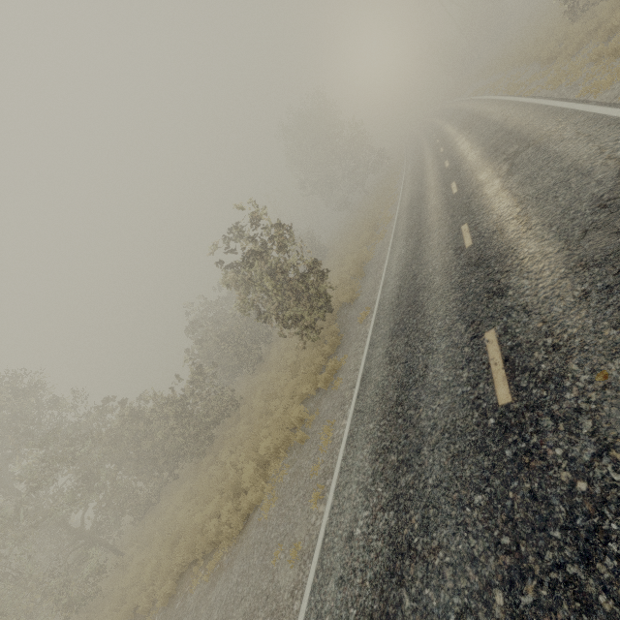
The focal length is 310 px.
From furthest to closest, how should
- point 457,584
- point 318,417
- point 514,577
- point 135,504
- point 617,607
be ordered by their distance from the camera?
point 135,504
point 318,417
point 457,584
point 514,577
point 617,607

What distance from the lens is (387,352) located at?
7734 mm

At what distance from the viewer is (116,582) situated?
13172 millimetres

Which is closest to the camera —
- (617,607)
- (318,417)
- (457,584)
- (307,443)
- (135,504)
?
(617,607)

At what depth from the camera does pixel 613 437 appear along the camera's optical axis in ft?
9.48

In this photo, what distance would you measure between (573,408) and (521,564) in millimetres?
1636

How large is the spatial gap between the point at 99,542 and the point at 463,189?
23.9m

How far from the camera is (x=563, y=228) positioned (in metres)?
5.45

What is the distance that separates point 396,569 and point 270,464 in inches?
251

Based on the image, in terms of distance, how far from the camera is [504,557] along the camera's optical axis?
2949mm

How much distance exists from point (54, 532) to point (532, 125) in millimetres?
29416

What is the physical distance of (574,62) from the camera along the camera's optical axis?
1132 cm

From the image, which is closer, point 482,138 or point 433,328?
point 433,328

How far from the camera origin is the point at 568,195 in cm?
600

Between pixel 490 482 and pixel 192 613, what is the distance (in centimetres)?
875

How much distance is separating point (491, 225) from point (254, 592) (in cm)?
958

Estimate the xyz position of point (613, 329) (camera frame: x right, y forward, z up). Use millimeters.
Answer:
(3484, 3557, -228)

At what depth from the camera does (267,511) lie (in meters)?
7.79

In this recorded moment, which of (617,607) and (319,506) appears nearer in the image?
(617,607)

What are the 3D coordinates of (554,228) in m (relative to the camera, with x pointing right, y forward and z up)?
(4.44, 5.63, 1.49)

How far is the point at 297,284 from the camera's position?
37.8ft

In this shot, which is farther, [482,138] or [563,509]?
[482,138]

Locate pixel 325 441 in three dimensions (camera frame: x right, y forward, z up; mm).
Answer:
(367, 7586, -3212)
